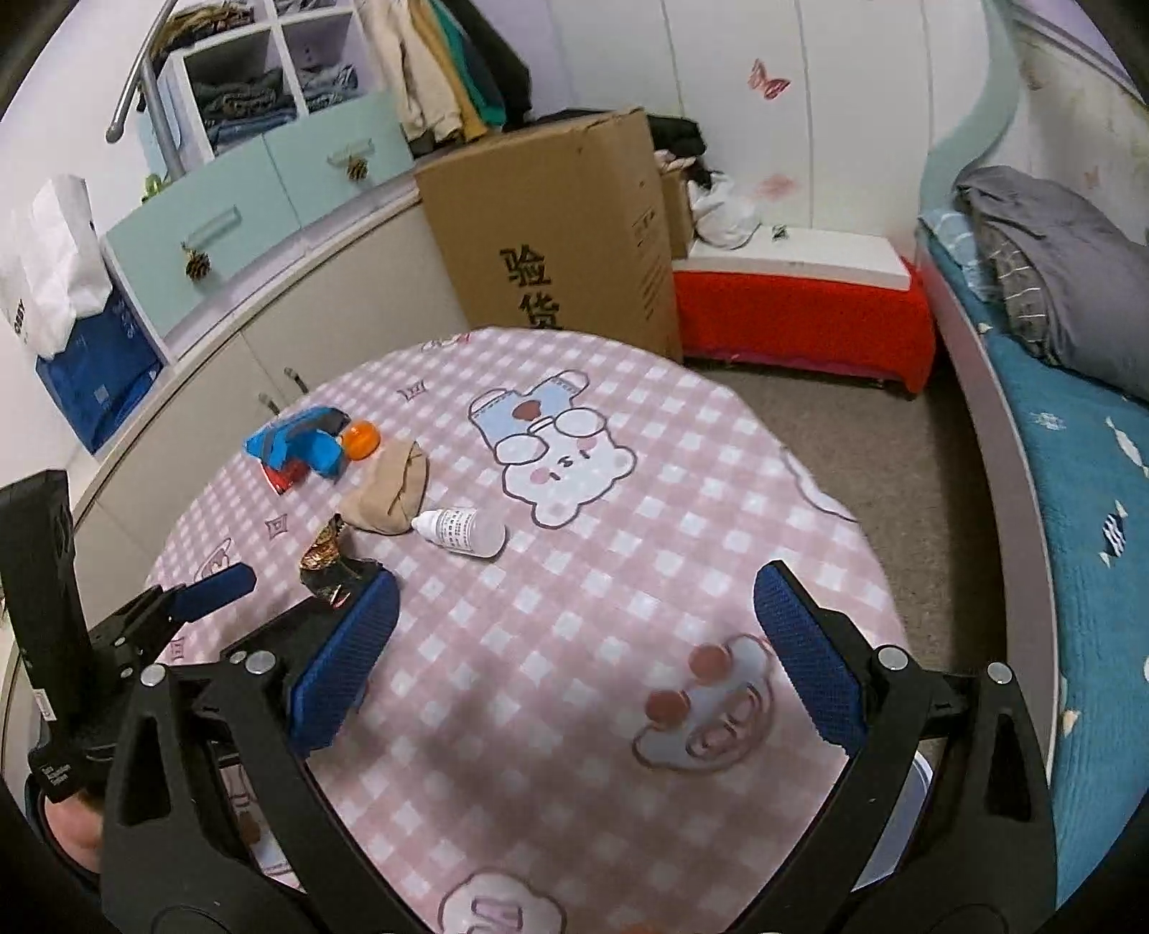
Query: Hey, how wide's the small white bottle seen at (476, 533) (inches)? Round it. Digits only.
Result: 1
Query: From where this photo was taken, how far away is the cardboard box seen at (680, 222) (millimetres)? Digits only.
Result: 1081
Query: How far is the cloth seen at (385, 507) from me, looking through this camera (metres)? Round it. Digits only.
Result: 0.24
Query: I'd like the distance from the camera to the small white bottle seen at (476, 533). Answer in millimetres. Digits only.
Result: 220
